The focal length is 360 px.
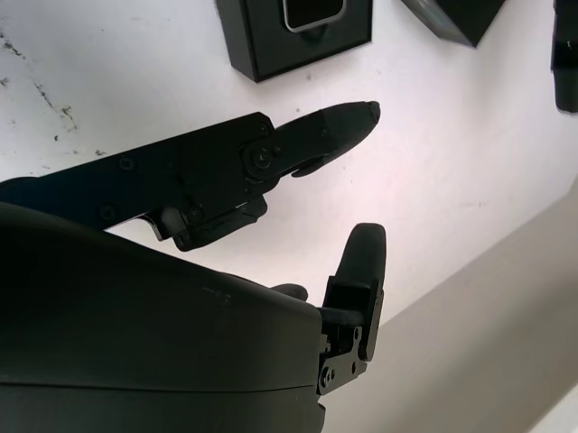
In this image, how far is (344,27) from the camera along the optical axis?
0.219 meters

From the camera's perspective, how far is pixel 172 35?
205 mm

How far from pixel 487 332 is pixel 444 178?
78.8 centimetres

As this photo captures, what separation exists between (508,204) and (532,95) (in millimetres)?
262

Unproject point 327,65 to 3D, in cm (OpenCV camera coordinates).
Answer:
(2.4, -11.7, 27.3)

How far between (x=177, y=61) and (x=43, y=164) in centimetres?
10.0

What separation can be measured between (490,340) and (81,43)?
1.174 meters

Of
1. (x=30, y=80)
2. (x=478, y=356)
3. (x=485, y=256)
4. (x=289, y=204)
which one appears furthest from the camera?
(x=478, y=356)

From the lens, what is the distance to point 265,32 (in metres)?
0.193

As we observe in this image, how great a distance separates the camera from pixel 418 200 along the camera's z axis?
482 mm

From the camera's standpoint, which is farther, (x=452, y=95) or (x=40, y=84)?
(x=452, y=95)

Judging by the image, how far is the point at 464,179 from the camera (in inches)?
20.49

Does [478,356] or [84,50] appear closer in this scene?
[84,50]

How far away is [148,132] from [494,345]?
43.95 inches

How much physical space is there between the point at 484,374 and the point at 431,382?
14.8cm

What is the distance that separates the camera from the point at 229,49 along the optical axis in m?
0.220

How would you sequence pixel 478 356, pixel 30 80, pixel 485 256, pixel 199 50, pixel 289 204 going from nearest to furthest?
pixel 30 80
pixel 199 50
pixel 289 204
pixel 485 256
pixel 478 356

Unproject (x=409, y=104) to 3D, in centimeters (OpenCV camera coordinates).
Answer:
(11.3, -11.4, 35.6)

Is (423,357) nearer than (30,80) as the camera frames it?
No

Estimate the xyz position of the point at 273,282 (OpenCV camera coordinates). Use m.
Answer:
(-0.027, 0.075, 0.408)

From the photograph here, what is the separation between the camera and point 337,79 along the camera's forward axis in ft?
0.943

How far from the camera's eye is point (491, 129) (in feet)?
1.572

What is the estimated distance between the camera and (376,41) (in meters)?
0.287
